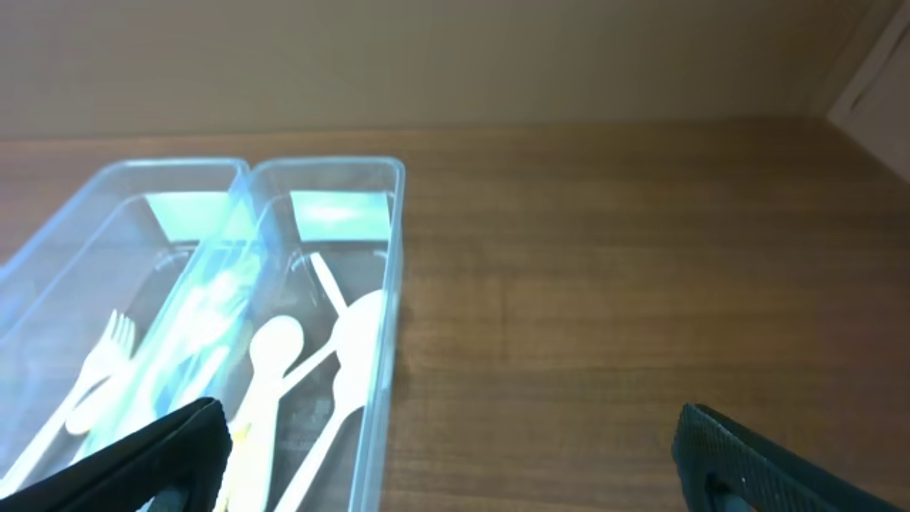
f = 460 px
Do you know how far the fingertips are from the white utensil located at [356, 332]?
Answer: Roughly 288 mm
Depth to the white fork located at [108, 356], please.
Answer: Roughly 371 mm
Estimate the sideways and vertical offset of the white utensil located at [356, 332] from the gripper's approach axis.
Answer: 78 mm left and 140 mm down
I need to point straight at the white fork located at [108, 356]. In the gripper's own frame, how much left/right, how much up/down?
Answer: 280 mm left and 158 mm down
